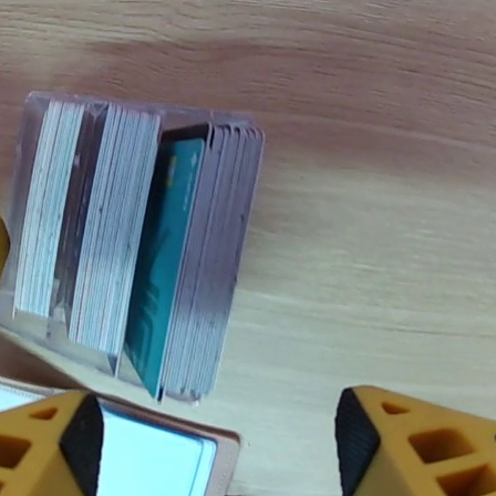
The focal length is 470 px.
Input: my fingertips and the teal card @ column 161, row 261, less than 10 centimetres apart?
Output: yes
